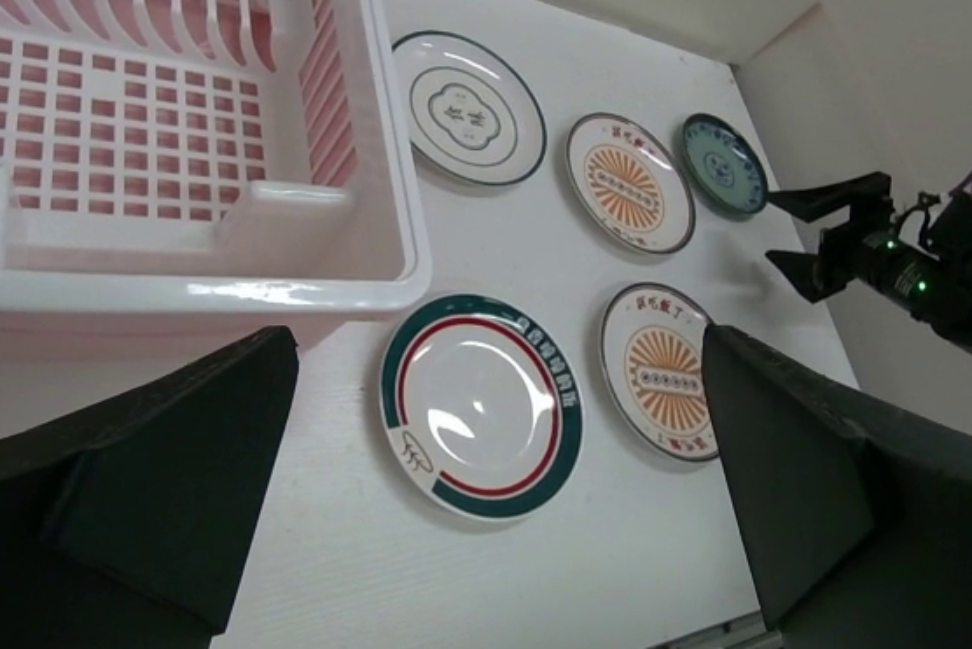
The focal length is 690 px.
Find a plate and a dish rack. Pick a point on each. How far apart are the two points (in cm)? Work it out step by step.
Plate: at (478, 387), depth: about 54.2 cm
Dish rack: at (184, 151), depth: about 48.3 cm
Offset in the image plane: about 27.1 cm
Depth offset = 54.2 - 48.3 = 5.9 cm
Straight-line distance = sqrt(offset in the image plane^2 + depth offset^2) = sqrt(27.1^2 + 5.9^2) = 27.7 cm
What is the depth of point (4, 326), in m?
0.288
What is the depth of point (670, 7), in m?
0.914
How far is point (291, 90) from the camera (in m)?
0.540
